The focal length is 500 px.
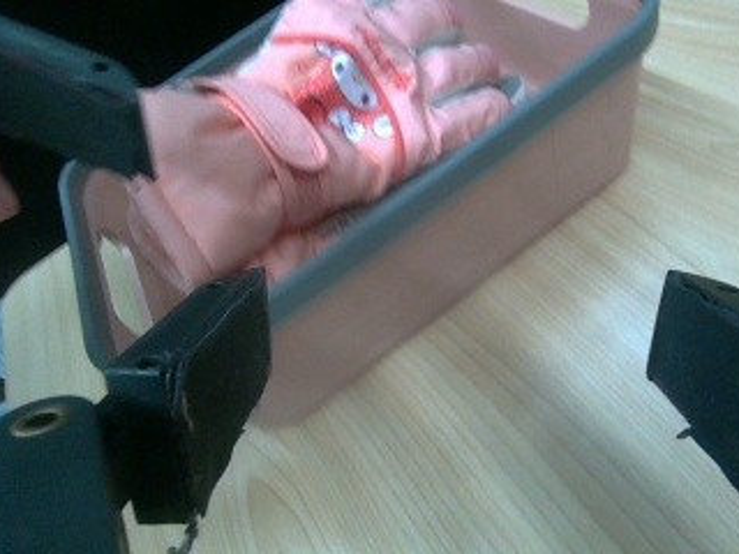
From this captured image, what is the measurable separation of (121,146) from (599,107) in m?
0.179

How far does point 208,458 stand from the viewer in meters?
0.071

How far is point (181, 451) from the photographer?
65 mm

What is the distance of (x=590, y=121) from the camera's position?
0.205 meters

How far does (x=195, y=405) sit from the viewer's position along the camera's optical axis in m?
0.068

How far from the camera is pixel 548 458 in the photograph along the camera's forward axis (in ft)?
0.633

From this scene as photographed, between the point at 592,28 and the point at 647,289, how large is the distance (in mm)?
130

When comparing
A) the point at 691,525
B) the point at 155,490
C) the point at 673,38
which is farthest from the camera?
the point at 673,38

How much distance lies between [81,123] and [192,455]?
7.9cm

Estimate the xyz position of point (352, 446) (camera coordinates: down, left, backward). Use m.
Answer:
(0.077, 0.007, -0.228)

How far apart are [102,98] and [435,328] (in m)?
0.177

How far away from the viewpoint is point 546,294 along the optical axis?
231mm

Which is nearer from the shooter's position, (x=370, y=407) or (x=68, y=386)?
(x=370, y=407)

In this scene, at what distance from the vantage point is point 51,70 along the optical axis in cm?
10.1

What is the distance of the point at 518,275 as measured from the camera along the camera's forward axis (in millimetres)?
243

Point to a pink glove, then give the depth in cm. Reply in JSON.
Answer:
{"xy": [326, 105], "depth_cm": 22.0}

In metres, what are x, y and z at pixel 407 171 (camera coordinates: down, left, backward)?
(-0.047, -0.017, -0.224)

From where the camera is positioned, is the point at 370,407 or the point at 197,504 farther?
the point at 370,407
